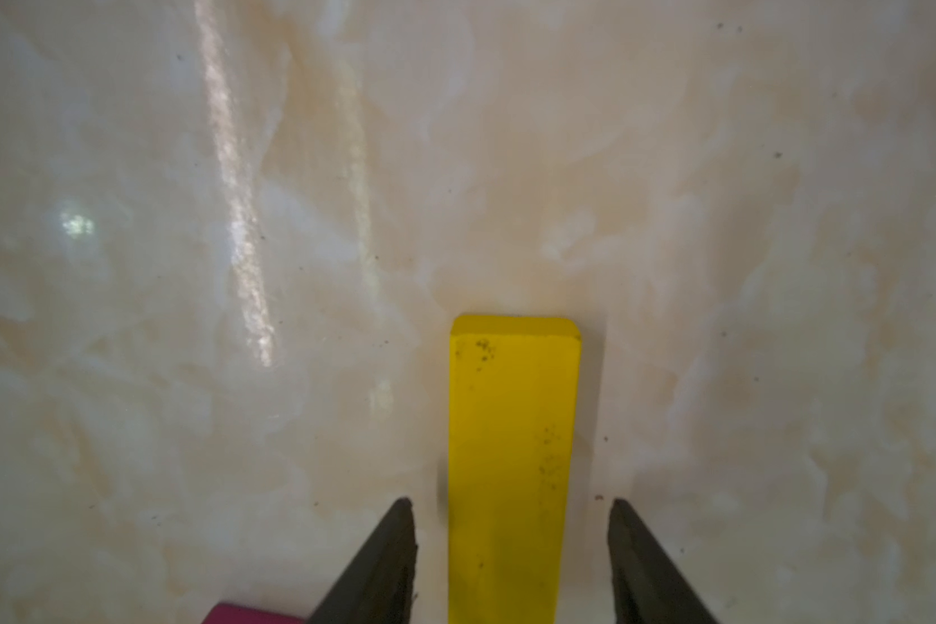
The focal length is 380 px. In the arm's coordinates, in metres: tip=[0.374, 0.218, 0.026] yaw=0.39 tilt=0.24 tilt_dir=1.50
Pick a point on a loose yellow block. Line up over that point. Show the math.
Loose yellow block: pixel (511, 426)
Spot straight below the gripper: (521, 521)
Error right in the image ≈ -0.003 m
Error up in the image ≈ 0.026 m
Image right, in the arm's axes = (cos(yaw), sin(yaw)) = (cos(0.39), sin(0.39)) = (0.925, 0.380)
Image up, in the arm's axes = (-sin(yaw), cos(yaw)) = (-0.380, 0.925)
Move = error right * image right + error up * image up = -0.003 * (0.925, 0.380) + 0.026 * (-0.380, 0.925) = (-0.013, 0.023) m
New position = tip + move = (0.374, 0.218) + (-0.013, 0.023) = (0.361, 0.241) m
Distance to move = sqrt((-0.013)^2 + 0.023^2) = 0.026 m
Already lined up (within 0.02 m)? 0.026 >= 0.02, so no
